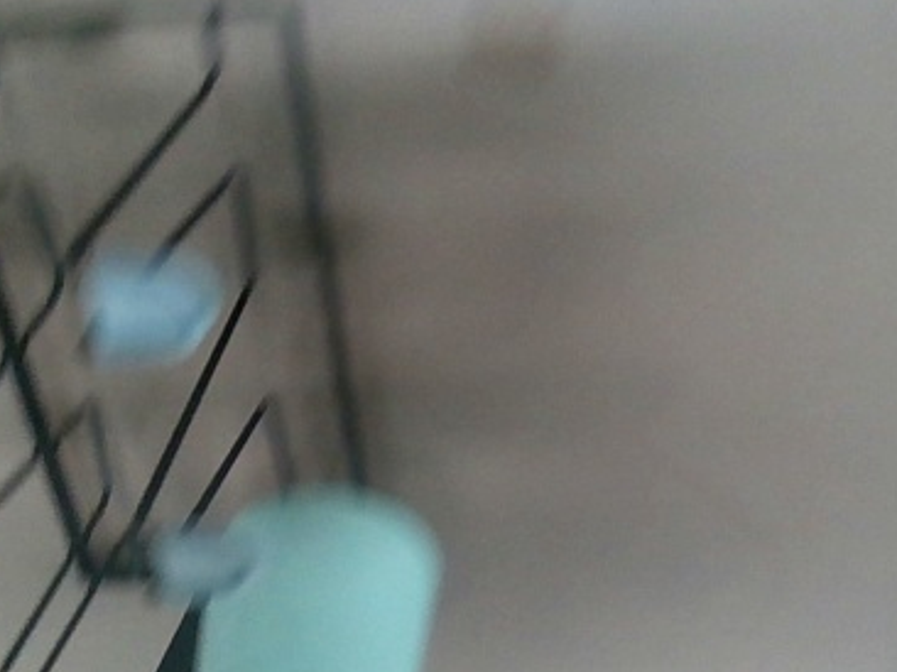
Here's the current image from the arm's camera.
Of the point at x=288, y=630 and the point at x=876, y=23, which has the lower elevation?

the point at x=876, y=23

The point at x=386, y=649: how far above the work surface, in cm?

11.6 centimetres

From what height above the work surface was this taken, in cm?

33.0 centimetres

